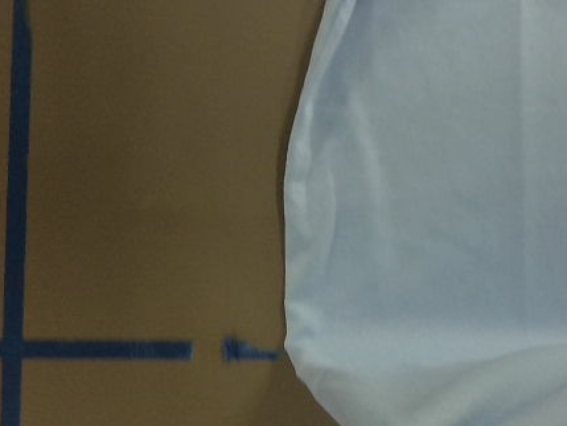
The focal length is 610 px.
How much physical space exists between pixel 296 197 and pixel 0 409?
190mm

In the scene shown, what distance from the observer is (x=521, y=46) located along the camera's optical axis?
1.087 feet

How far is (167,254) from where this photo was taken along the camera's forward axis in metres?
0.337

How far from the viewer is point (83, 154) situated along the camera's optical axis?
0.333 m

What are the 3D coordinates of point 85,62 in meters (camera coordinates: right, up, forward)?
(-0.104, 0.079, 0.330)

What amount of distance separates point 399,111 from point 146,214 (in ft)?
0.487

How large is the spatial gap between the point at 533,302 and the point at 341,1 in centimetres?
19.9

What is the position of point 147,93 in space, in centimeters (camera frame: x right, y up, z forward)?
(-7.2, 6.4, 33.2)

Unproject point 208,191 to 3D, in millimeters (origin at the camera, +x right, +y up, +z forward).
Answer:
(-40, 12, 336)

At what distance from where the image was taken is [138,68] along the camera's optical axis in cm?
33.1

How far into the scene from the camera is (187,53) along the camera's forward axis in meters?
0.331

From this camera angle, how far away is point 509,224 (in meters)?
0.338

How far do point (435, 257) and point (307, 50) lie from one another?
134 mm

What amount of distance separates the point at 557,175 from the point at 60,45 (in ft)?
0.917

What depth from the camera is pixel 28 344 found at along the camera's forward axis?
1.111 feet

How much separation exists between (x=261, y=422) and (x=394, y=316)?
93mm

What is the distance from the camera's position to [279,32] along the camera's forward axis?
0.330 meters

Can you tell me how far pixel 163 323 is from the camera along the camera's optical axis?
0.339 meters
